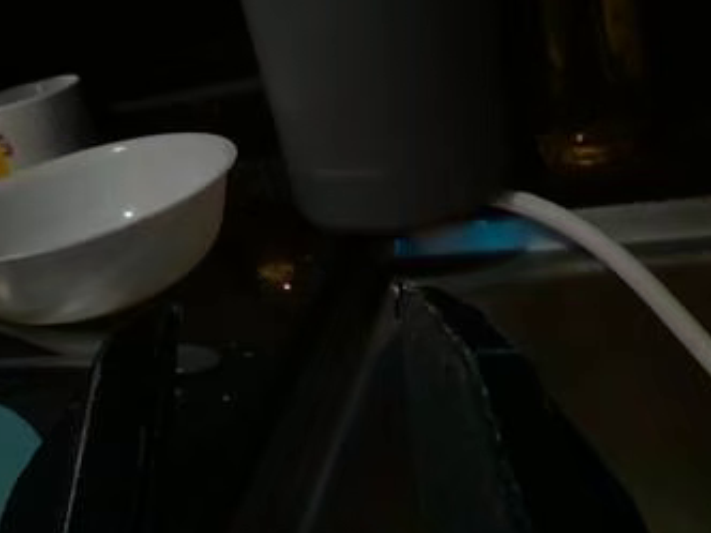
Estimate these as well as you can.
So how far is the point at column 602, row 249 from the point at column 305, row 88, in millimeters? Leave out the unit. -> 150
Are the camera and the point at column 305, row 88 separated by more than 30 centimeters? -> Yes
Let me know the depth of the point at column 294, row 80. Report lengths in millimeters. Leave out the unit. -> 399
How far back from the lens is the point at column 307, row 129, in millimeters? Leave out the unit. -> 408
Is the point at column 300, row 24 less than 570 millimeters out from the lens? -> Yes
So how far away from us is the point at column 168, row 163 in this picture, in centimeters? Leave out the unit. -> 44.3
